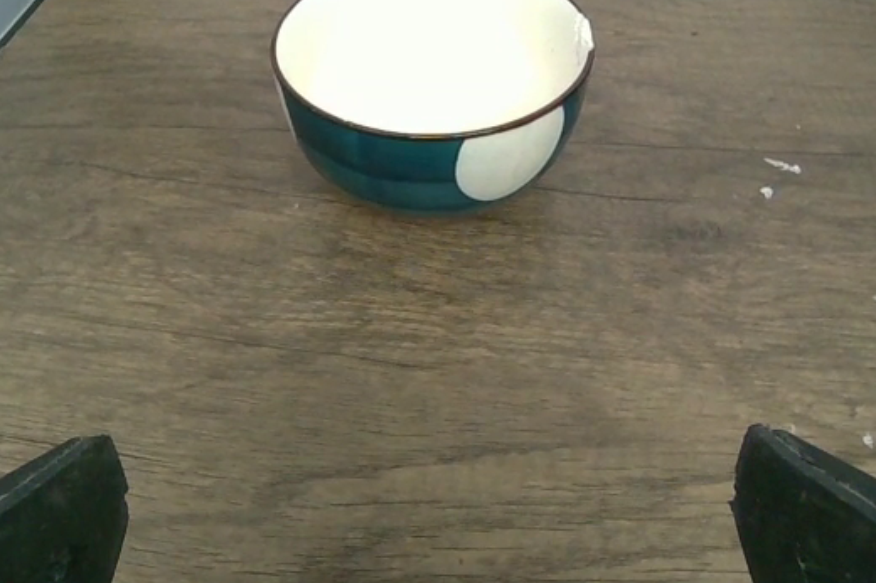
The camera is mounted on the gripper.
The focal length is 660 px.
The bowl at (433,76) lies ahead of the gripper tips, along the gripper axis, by 0.21 meters.
